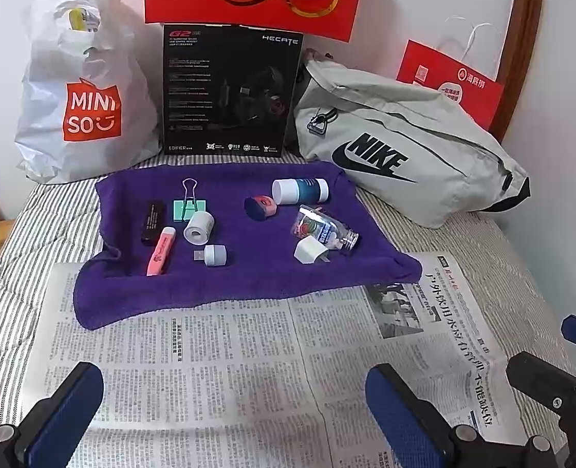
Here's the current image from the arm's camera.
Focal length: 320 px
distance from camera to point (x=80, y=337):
24.5 centimeters
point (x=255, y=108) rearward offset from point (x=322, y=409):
25.3 centimeters
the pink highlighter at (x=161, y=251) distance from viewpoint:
33.0 centimeters
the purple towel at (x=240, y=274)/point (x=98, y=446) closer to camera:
Point (x=98, y=446)
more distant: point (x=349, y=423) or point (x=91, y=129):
Point (x=91, y=129)
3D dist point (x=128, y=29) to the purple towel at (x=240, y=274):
36.4 centimeters
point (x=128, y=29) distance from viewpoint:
32.5 centimeters
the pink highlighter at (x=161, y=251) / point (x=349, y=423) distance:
26.3 centimeters
